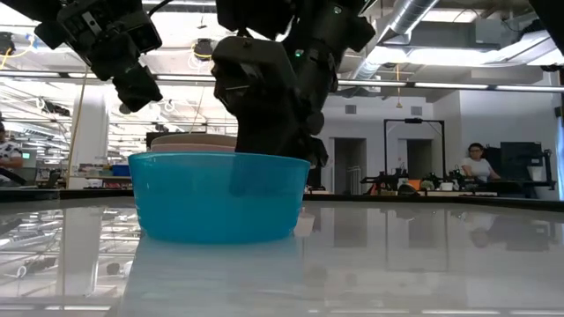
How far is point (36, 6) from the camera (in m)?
0.415
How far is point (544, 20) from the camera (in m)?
0.375
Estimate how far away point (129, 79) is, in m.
0.425
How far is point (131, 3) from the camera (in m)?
0.462
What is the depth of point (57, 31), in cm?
41.9
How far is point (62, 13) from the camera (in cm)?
32.5
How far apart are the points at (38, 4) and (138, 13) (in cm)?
13.7
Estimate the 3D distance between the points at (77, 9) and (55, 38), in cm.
16.4
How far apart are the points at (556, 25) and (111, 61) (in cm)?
57.5
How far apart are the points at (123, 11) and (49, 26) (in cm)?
10.5
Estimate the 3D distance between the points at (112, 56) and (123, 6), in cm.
13.0
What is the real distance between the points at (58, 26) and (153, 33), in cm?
12.8
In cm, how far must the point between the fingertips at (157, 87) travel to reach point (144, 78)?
2.0
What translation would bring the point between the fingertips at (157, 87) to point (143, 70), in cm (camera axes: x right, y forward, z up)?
-1.3, -1.3, 1.9
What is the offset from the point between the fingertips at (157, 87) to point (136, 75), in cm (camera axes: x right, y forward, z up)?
-2.0, -1.7, 1.2
